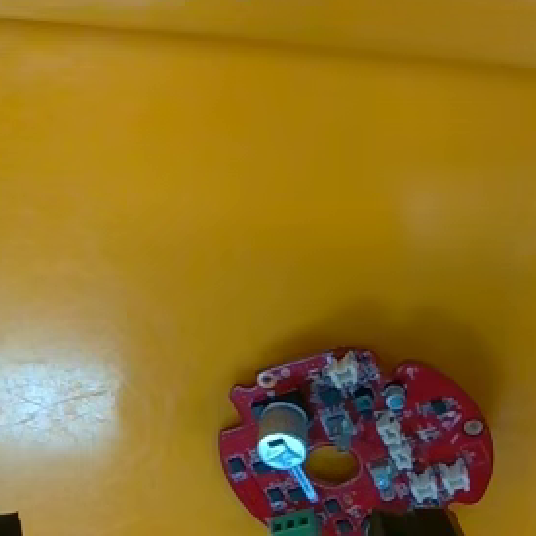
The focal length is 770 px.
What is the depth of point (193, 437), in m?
0.268
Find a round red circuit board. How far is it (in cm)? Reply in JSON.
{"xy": [414, 433], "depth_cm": 25.2}
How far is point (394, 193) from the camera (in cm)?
23.6
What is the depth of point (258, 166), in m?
0.232
